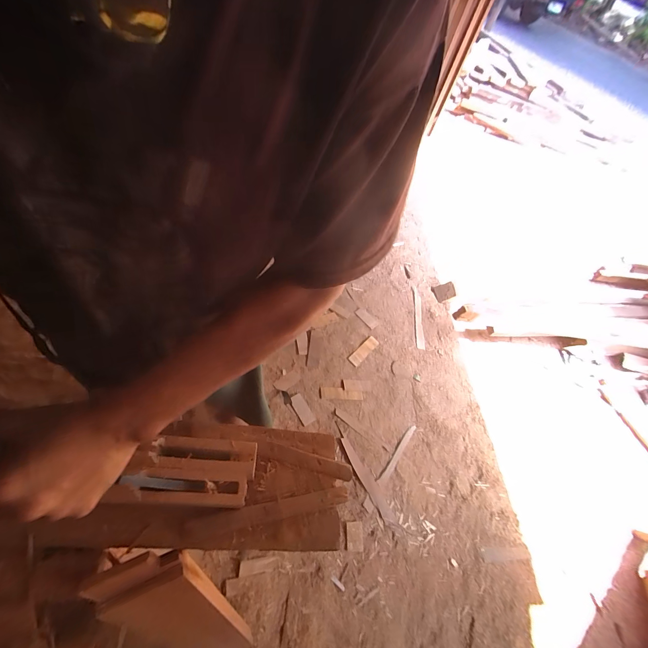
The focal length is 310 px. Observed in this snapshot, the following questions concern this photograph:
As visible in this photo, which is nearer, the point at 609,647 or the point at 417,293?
the point at 609,647

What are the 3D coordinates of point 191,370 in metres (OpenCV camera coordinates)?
(-0.126, 0.044, 0.286)

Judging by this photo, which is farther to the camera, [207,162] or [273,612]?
[273,612]

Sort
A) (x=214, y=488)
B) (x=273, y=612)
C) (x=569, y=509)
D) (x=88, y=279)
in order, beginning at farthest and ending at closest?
(x=569, y=509)
(x=273, y=612)
(x=214, y=488)
(x=88, y=279)

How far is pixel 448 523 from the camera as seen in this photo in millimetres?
1096

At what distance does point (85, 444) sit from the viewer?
247mm

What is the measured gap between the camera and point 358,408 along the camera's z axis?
1317mm

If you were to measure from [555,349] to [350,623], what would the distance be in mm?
1539

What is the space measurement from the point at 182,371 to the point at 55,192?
16.9 centimetres

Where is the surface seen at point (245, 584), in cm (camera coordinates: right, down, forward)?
(-21.1, 69.6, 82.0)

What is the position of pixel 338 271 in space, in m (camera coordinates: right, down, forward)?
(0.013, -0.048, 0.278)

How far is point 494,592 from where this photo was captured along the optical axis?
38.71 inches

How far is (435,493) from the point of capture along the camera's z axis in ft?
3.803

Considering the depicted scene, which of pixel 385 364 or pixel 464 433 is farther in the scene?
pixel 385 364

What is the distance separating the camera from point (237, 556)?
0.859m

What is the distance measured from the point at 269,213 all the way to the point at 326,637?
1139 mm

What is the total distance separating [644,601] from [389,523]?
29.75 inches

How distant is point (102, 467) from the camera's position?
0.849 ft

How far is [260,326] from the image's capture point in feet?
0.983

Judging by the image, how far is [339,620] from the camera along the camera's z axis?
0.882 meters

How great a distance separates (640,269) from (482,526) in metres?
1.476

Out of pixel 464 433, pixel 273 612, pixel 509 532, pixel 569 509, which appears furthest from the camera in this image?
pixel 569 509

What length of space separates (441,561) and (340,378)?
0.710 metres
